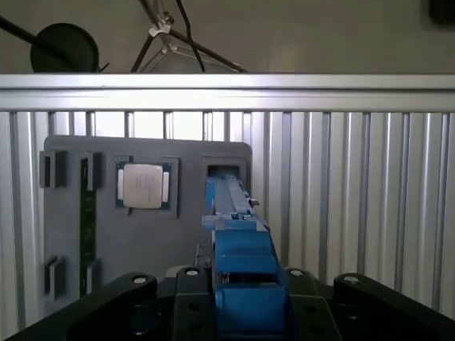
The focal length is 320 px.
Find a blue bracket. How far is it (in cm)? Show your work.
Position in the image: (248, 273)
Opposite edges: (214, 259), (274, 250)
Apparent span = sqrt((274 - 214)^2 + (259 - 250)^2) = 61 px
Physical span: about 2.2 cm
Depth = focal length * physical span / apparent span = 320 * 2.2 / 61 = 11.5 cm
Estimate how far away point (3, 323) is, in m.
0.321
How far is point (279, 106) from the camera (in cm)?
31.5
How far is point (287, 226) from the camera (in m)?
0.320
